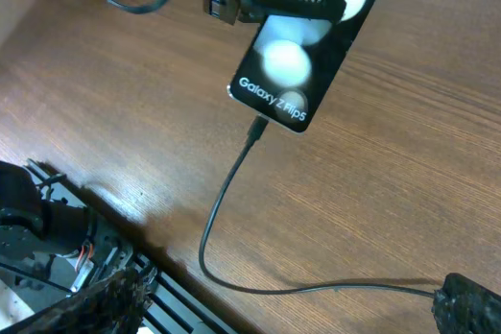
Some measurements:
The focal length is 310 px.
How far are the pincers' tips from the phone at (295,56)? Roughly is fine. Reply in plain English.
The distance separating the phone at (295,56) from the fingertips is 20 cm.
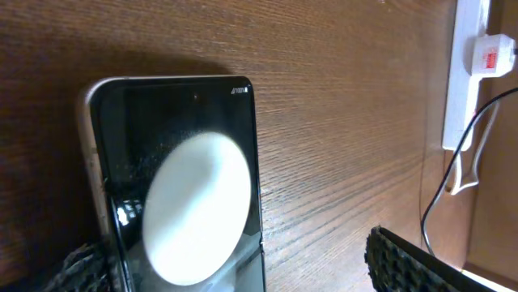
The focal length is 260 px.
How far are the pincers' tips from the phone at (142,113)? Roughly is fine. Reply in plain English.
The distance separating the phone at (142,113) from the fingertips is 6 cm.
